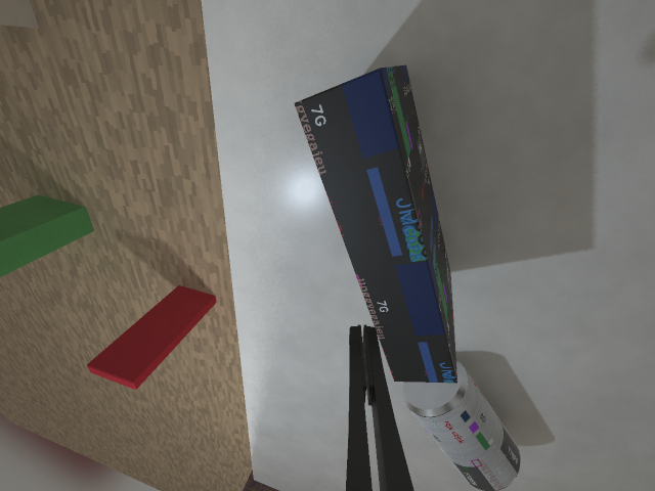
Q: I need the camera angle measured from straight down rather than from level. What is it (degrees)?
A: 35
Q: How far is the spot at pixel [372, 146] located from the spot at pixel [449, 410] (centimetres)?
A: 24.5
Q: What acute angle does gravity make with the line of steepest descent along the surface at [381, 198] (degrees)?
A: 90
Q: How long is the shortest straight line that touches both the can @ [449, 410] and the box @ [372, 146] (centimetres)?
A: 9.1
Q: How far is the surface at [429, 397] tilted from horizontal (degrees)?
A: 90
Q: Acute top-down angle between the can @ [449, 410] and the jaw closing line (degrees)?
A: 54
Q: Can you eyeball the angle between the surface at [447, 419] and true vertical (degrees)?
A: 74
